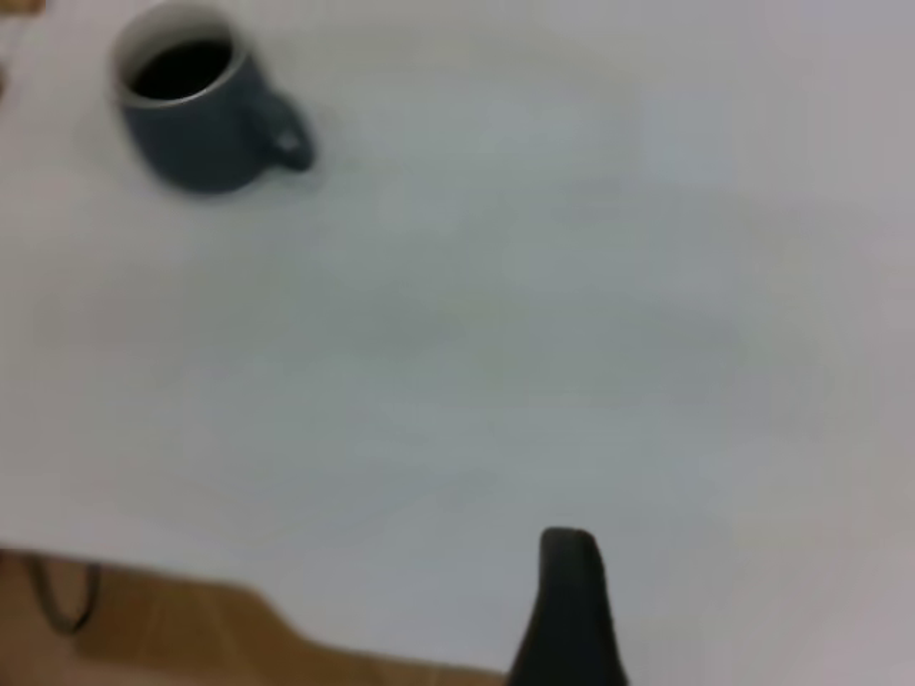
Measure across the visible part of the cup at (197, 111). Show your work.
Physical size ~ 9.5 cm
Opposite edges: (140, 153), (259, 67)
Size in pixels = sqrt((259 - 140)**2 + (153 - 67)**2) = 147 px
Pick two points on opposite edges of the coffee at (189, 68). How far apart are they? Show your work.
Physical size ~ 6.7 cm
Opposite edges: (132, 90), (232, 52)
Size in pixels = sqrt((232 - 132)**2 + (90 - 52)**2) = 107 px
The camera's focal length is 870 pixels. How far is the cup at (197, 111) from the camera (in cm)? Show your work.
Depth = focal length * physical size / size in pixels = 870 * 9.5 / 147 = 56.2 cm
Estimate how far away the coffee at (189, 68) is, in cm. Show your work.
Depth = focal length * physical size / size in pixels = 870 * 6.7 / 107 = 54.5 cm
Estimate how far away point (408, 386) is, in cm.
52.2
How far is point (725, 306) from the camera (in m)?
0.54
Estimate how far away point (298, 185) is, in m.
0.59
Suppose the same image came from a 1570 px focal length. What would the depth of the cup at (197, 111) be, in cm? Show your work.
Depth = focal length * physical size / size in pixels = 1570 * 9.5 / 147 = 101.5 cm
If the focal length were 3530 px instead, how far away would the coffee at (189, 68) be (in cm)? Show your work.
Depth = focal length * physical size / size in pixels = 3530 * 6.7 / 107 = 221.0 cm
